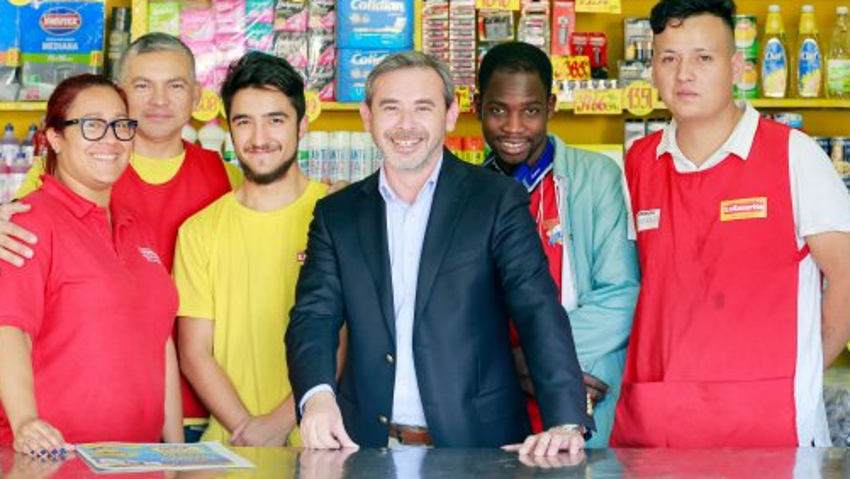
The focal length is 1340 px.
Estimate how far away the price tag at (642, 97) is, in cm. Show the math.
Edges: (641, 81), (641, 117)
Actual span ≈ 12.8 cm
Span in the image = 117 − 81 = 36 px
Distance = focal length × actual span / span in the image = 1340 × 12.8 / 36 = 476.4 cm
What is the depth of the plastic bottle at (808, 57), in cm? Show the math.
Edges: (809, 4), (809, 98)
Actual span ≈ 34.1 cm
Span in the image = 98 − 4 = 94 px
Distance = focal length × actual span / span in the image = 1340 × 34.1 / 94 = 486.1 cm
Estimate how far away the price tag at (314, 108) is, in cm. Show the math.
Edges: (310, 90), (311, 123)
Actual span ≈ 11.8 cm
Span in the image = √((311 − 310)² + (123 − 90)²) = 33 px
Distance = focal length × actual span / span in the image = 1340 × 11.8 / 33 = 479.2 cm
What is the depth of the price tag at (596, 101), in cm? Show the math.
Edges: (573, 102), (624, 101)
Actual span ≈ 18.1 cm
Span in the image = √((624 − 573)² + (102 − 101)²) = 51 px
Distance = focal length × actual span / span in the image = 1340 × 18.1 / 51 = 475.6 cm
